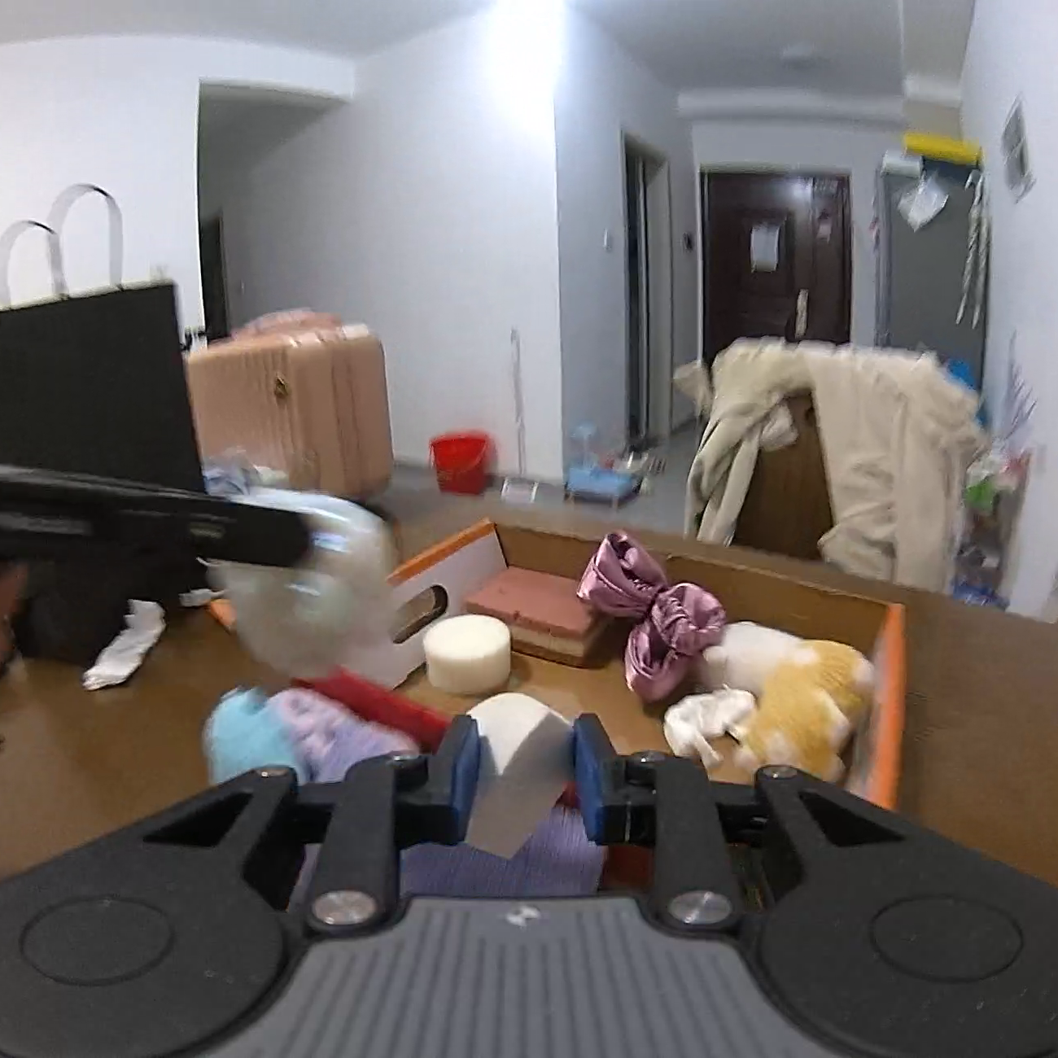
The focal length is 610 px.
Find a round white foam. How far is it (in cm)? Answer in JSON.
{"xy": [465, 651], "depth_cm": 40.1}
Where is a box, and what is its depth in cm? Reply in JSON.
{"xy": [889, 699], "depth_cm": 26.8}
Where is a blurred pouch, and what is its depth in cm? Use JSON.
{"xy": [312, 593], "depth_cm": 17.3}
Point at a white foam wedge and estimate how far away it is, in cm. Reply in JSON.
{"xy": [523, 748], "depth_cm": 13.4}
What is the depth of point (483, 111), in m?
2.335
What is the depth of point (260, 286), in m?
3.572
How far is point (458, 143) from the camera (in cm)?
247.5
